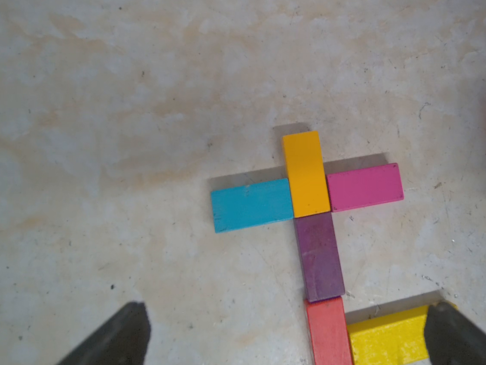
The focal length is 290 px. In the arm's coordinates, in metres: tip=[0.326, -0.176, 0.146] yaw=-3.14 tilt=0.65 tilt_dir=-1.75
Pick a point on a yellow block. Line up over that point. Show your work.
Yellow block: pixel (301, 145)
Where the gripper would land: (254, 242)
Error right in the image ≈ 0.035 m
Error up in the image ≈ 0.070 m
Image right, in the arm's axes = (cos(yaw), sin(yaw)) = (cos(-3.14), sin(-3.14)) = (-1.000, -0.002)
Image up, in the arm's axes = (-sin(yaw), cos(yaw)) = (0.002, -1.000)
Move = error right * image right + error up * image up = 0.035 * (-1.000, -0.002) + 0.070 * (0.002, -1.000) = (-0.035, -0.070) m
New position = tip + move = (0.326, -0.176) + (-0.035, -0.070) = (0.291, -0.246) m
Distance to move = sqrt((-0.035)^2 + (-0.070)^2) = 0.078 m
Lined up before moving (within 0.02 m)? 0.078 >= 0.02, so no
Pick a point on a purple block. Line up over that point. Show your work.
Purple block: pixel (313, 227)
Where the gripper would land: (254, 242)
Error right in the image ≈ 0.043 m
Error up in the image ≈ 0.012 m
Image right, in the arm's axes = (cos(yaw), sin(yaw)) = (cos(-3.14), sin(-3.14)) = (-1.000, -0.002)
Image up, in the arm's axes = (-sin(yaw), cos(yaw)) = (0.002, -1.000)
Move = error right * image right + error up * image up = 0.043 * (-1.000, -0.002) + 0.012 * (0.002, -1.000) = (-0.043, -0.012) m
New position = tip + move = (0.326, -0.176) + (-0.043, -0.012) = (0.283, -0.188) m
Distance to move = sqrt((-0.043)^2 + (-0.012)^2) = 0.045 m
Lined up before moving (within 0.02 m)? 0.045 >= 0.02, so no
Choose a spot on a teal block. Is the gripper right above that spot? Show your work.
Teal block: pixel (255, 204)
Where the gripper would land: (254, 242)
Error right in the image ≈ 0.000 m
Error up in the image ≈ 0.028 m
Image right, in the arm's axes = (cos(yaw), sin(yaw)) = (cos(-3.14), sin(-3.14)) = (-1.000, -0.002)
Image up, in the arm's axes = (-sin(yaw), cos(yaw)) = (0.002, -1.000)
Move = error right * image right + error up * image up = 0.000 * (-1.000, -0.002) + 0.028 * (0.002, -1.000) = (0.000, -0.028) m
New position = tip + move = (0.326, -0.176) + (0.000, -0.028) = (0.326, -0.204) m
Distance to move = sqrt(0.000^2 + (-0.028)^2) = 0.028 m
Lined up (within 0.02 m)? 0.028 >= 0.02, so no
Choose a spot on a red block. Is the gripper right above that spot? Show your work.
Red block: pixel (327, 317)
Where the gripper would land: (254, 242)
Error right in the image ≈ 0.053 m
Error up in the image ≈ -0.048 m
Image right, in the arm's axes = (cos(yaw), sin(yaw)) = (cos(-3.14), sin(-3.14)) = (-1.000, -0.002)
Image up, in the arm's axes = (-sin(yaw), cos(yaw)) = (0.002, -1.000)
Move = error right * image right + error up * image up = 0.053 * (-1.000, -0.002) + (-0.048) * (0.002, -1.000) = (-0.053, 0.048) m
New position = tip + move = (0.326, -0.176) + (-0.053, 0.048) = (0.273, -0.128) m
Distance to move = sqrt((-0.053)^2 + 0.048^2) = 0.072 m
Lined up (within 0.02 m)? 0.072 >= 0.02, so no
